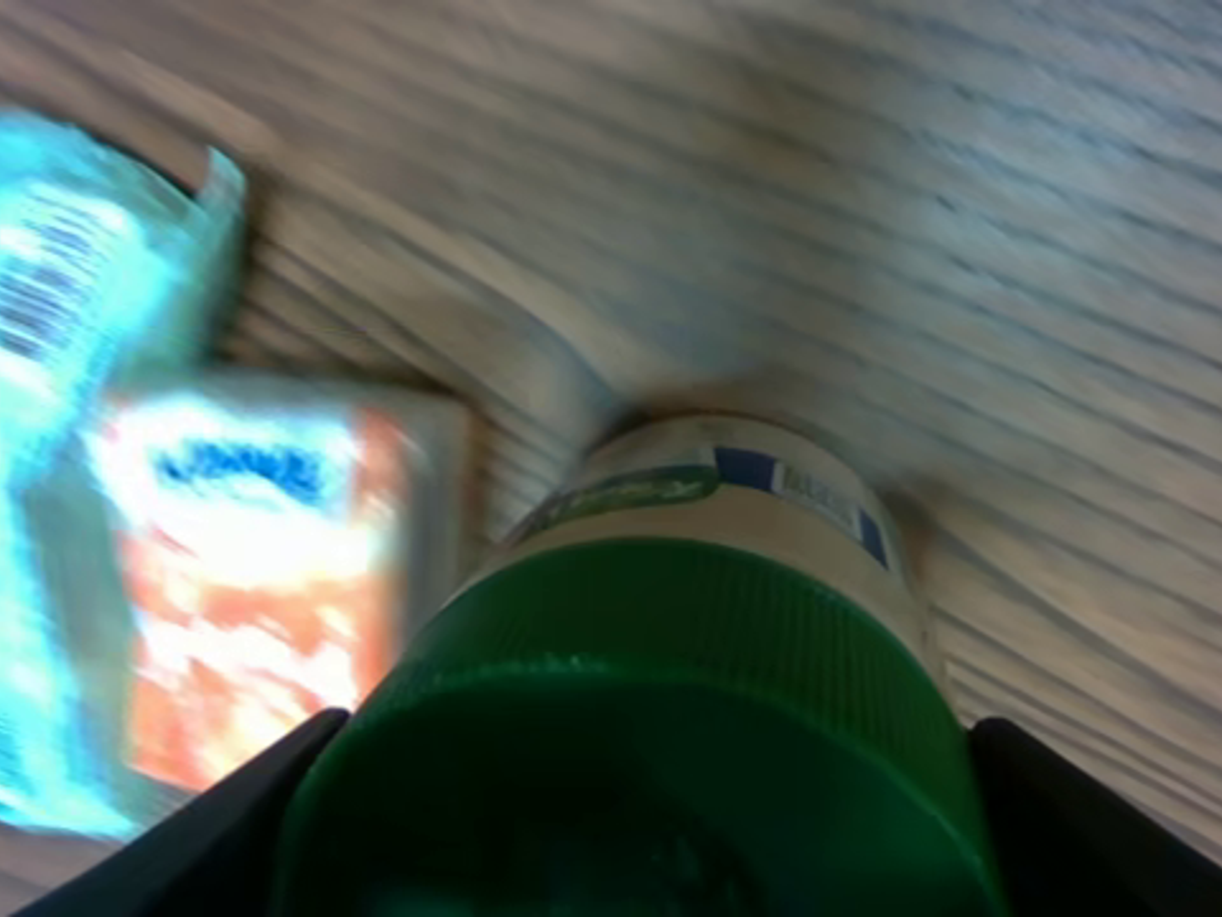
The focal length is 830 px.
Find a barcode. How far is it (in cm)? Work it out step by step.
Location: (62, 238)
Edges: (12, 352), (76, 194)
Size in the image = √((76 - 12)² + (352 - 194)²) = 170 px
Physical size ≈ 2.6 cm
Depth = focal length · physical size / size in the image = 830 · 2.6 / 170 = 12.7 cm
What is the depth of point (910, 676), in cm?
7.8
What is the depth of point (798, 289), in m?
0.134
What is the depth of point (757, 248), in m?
0.133
